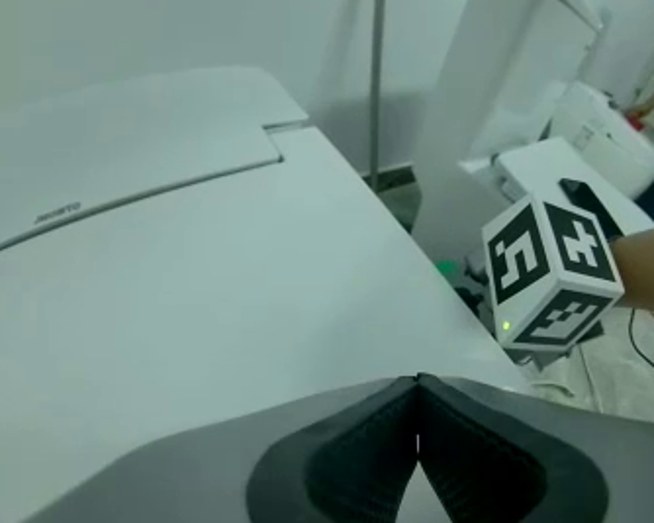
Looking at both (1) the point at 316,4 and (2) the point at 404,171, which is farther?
(2) the point at 404,171

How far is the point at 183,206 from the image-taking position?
189 mm

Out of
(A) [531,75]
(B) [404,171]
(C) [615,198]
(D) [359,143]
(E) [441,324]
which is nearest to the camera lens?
(E) [441,324]

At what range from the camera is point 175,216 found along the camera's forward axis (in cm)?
18.4

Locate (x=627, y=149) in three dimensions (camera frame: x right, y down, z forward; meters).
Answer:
(1.184, -0.443, 0.747)

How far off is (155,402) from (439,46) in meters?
0.866

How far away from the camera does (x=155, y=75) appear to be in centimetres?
28.0

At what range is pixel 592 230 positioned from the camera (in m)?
0.137

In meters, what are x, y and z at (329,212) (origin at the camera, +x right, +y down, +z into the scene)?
(0.001, -0.034, 0.205)

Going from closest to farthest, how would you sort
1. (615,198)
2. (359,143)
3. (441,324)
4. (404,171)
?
(441,324) → (615,198) → (359,143) → (404,171)

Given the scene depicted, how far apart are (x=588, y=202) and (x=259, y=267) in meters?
0.517

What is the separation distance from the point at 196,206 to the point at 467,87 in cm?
44.0

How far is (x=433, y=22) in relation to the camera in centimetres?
55.1

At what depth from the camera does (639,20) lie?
84.5cm

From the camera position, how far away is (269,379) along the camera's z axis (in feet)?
0.460

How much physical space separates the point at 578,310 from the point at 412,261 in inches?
4.28

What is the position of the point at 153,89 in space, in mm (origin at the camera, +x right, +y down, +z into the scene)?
(-181, -163, 263)

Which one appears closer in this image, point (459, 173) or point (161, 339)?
point (161, 339)

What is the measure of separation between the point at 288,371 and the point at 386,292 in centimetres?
7.0

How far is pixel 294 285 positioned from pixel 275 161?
0.110 meters

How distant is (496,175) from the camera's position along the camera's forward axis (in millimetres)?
454

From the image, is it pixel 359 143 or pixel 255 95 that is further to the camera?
pixel 359 143

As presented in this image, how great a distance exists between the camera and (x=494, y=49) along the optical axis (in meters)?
0.324
